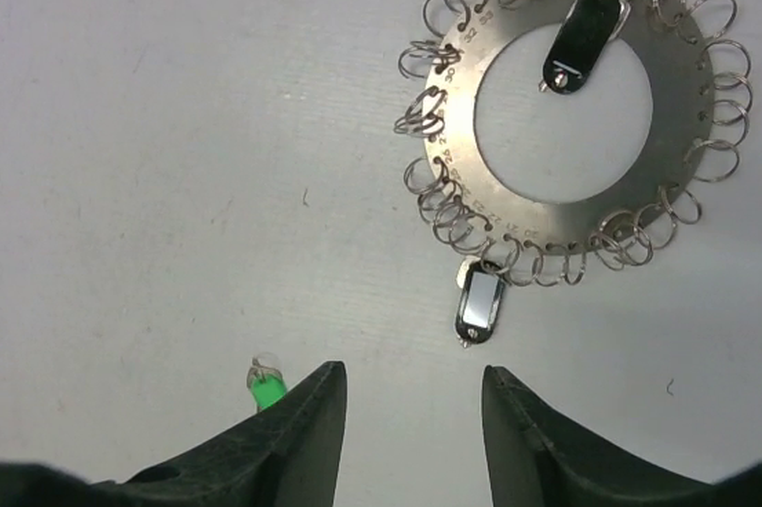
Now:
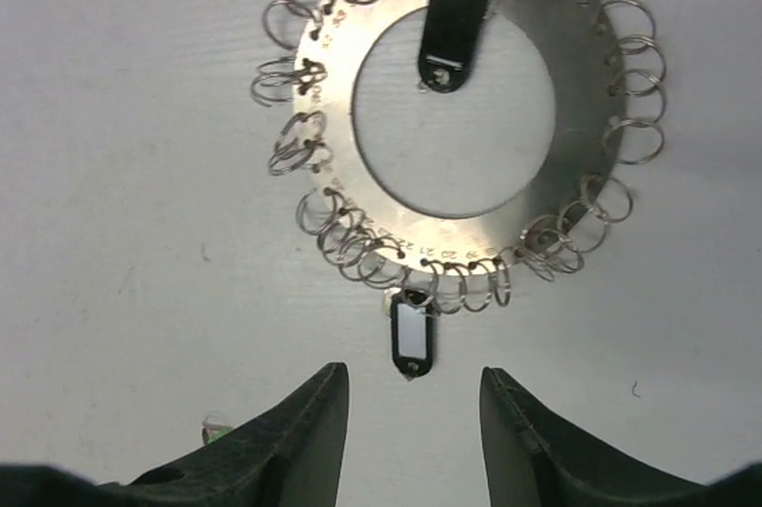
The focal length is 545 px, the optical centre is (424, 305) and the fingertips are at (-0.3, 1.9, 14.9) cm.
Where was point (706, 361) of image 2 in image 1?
[738, 369]
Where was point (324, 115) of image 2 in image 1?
[451, 94]
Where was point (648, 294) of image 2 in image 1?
[701, 296]
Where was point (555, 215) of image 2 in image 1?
[633, 213]
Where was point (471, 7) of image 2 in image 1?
[600, 28]
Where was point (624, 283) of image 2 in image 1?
[682, 283]
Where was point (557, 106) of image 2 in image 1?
[652, 122]
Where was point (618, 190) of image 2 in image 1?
[690, 201]
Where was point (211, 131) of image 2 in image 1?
[347, 91]
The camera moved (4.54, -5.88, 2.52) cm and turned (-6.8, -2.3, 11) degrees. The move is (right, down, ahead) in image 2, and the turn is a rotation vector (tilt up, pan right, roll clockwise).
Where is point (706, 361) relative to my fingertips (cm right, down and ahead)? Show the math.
Match in image 1: (738, 369)
Lens distortion: small
Without the rotation = (738, 369) rotated by (6.8, 2.3, -11) degrees = (768, 241)
Parallax in y = 241 - 361 = -120 px
Pixels from centre = 241 - 305 = -64 px
Depth = (focal length × move down - pixels from centre × move ahead) / parallax = (545 × (-5.88) - (-64) × 2.52) / (-120) = (-3204.6 - (-161.28)) / (-120) = -3043.32 / (-120) = 25.4 cm
Right of the camera = (x - centre x) × depth / focal length = (706 - 424) × 25.4 / 545 = 13.1 cm
Down from the camera = (y - centre y) × depth / focal length = (361 - 305) × 25.4 / 545 = 2.6 cm
Offset = (right, down, depth) - fingertips = (13.1, 2.6, 25.4) - (-0.3, 1.9, 14.9) = (13.4, 0.7, 10.5) cm
Between the fingers? no
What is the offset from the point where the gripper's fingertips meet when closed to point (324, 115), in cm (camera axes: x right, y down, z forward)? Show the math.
Match in image 1: (451, 94)
Lens distortion: small
Without the rotation = (451, 94) rotated by (6.8, 2.3, -11) degrees = (425, 12)
Parallax in y = 12 - 115 = -103 px
Pixels from centre = 12 - 305 = -293 px
Depth = (focal length × move down - pixels from centre × move ahead) / parallax = (545 × (-5.88) - (-293) × 2.52) / (-103) = (-3204.6 - (-738.36)) / (-103) = -2466.24 / (-103) = 23.9 cm
Right of the camera = (x - centre x) × depth / focal length = (324 - 424) × 23.9 / 545 = -4.4 cm
Down from the camera = (y - centre y) × depth / focal length = (115 - 305) × 23.9 / 545 = -8.3 cm
Offset = (right, down, depth) - fingertips = (-4.4, -8.3, 23.9) - (-0.3, 1.9, 14.9) = (-4.1, -10.2, 9.0) cm
Between the fingers? no
